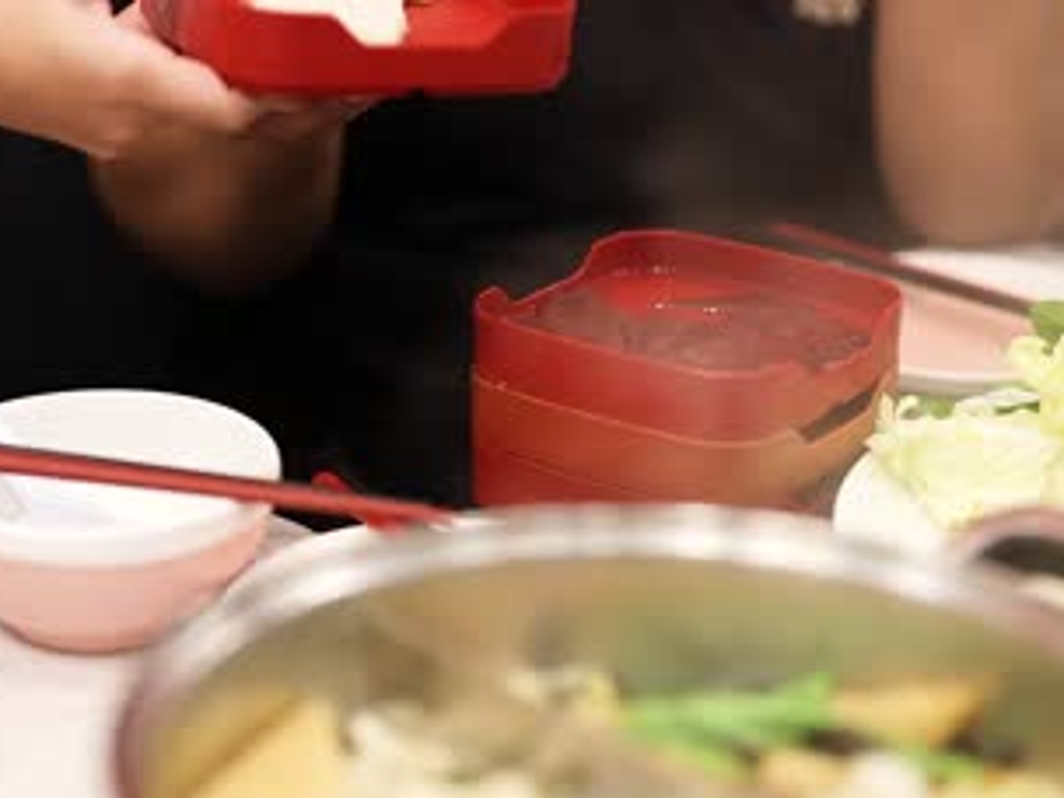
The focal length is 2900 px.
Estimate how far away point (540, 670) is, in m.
0.74
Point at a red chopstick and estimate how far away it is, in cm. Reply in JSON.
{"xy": [89, 467], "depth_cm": 88.6}
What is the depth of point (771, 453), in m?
0.97
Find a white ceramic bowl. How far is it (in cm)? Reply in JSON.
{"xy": [117, 547], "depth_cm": 88.9}
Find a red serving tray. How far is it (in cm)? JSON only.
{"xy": [684, 383], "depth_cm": 95.7}
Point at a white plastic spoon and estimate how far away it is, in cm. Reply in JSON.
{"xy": [1, 432], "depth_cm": 96.1}
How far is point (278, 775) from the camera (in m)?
0.71
